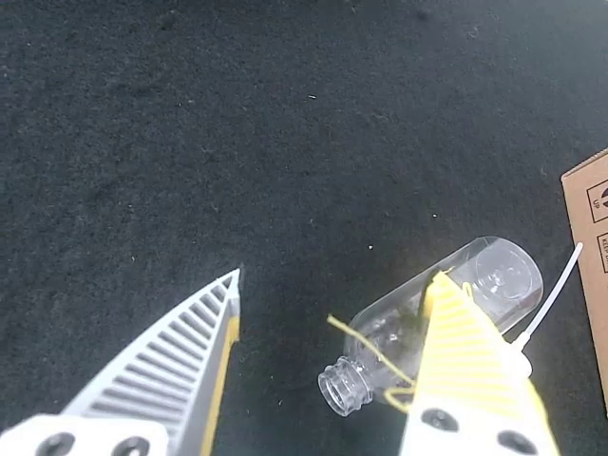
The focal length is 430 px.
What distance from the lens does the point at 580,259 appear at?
25.4cm

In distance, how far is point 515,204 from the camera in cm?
25.5

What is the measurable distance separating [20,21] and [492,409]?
257mm

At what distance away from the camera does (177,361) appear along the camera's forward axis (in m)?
0.094

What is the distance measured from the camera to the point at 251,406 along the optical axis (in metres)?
0.173

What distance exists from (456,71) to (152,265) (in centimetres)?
23.0

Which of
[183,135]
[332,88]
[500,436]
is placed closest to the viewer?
[500,436]

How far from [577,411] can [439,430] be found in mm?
187

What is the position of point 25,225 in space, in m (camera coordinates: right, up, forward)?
(-0.109, -0.001, 0.177)

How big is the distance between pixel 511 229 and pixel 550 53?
0.167m

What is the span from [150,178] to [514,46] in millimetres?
277

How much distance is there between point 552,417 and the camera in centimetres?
20.7

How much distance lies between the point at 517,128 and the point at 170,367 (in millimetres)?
271

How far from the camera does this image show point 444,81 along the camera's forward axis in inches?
11.07

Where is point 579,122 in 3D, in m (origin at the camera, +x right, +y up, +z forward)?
(0.199, 0.071, 0.302)

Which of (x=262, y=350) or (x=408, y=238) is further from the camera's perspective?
(x=408, y=238)

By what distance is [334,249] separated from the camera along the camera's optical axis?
21.1 cm

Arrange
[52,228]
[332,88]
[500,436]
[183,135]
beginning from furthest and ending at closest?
[332,88] → [183,135] → [52,228] → [500,436]

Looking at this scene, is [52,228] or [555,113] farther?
[555,113]

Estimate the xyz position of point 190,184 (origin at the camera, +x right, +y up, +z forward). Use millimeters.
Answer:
(-49, 18, 204)

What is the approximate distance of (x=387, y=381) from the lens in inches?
6.31

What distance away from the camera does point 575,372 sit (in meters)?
0.221

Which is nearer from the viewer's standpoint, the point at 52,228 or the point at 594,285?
the point at 52,228
